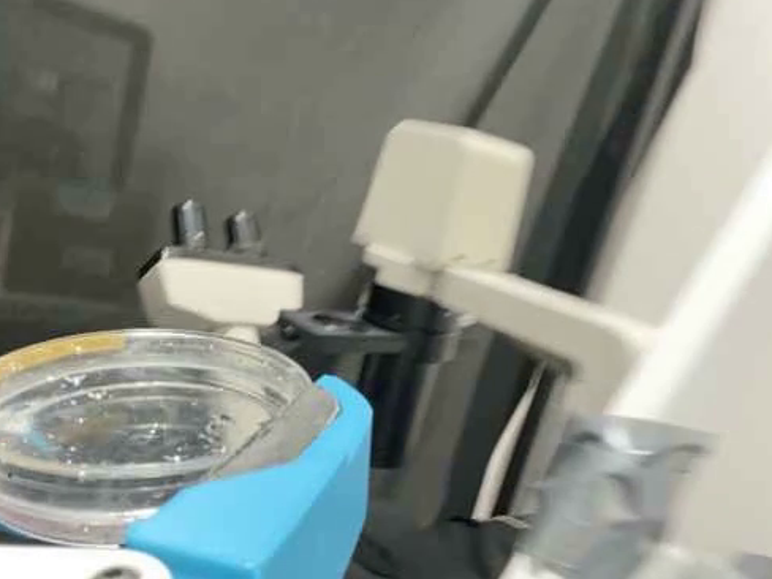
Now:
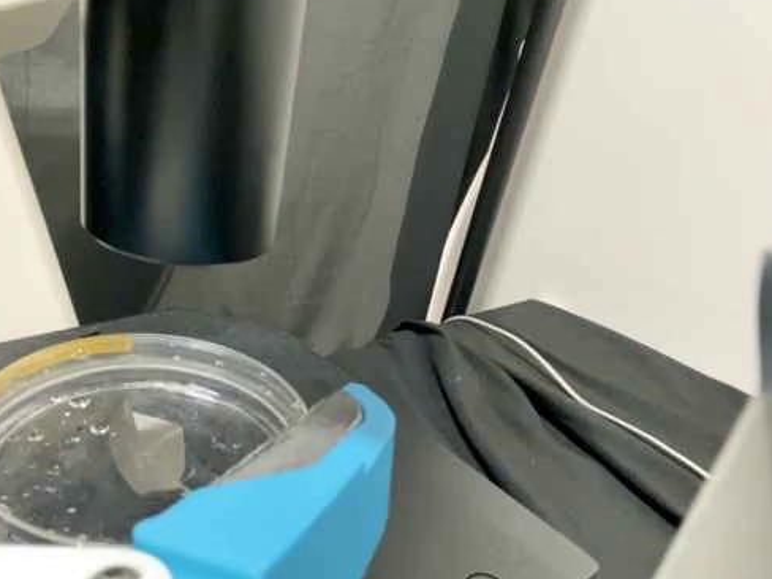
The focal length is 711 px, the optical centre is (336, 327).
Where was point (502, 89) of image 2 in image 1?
hidden
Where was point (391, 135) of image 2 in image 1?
[455, 371]
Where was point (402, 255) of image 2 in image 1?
[458, 462]
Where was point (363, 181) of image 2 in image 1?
[431, 402]
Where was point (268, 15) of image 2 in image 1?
[414, 390]
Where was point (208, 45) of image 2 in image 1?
[394, 399]
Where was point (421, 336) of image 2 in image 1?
[469, 527]
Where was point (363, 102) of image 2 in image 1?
hidden
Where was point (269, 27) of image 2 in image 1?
[414, 394]
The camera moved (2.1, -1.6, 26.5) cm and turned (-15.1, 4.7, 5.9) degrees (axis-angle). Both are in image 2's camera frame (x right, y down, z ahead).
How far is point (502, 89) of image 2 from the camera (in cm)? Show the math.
Same point in image 1: hidden, so can't triangulate
Estimated depth ~ 83.8 cm
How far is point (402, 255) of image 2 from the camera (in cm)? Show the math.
Same point in image 1: (458, 462)
Lens distortion: small
Corrected for the turn = (458, 462) rotated by (15.1, -4.7, -5.9) degrees = (401, 263)
Parallax in y = 263 - 255 = 8 px, too small to triangulate
Estimated depth ~ 91.6 cm
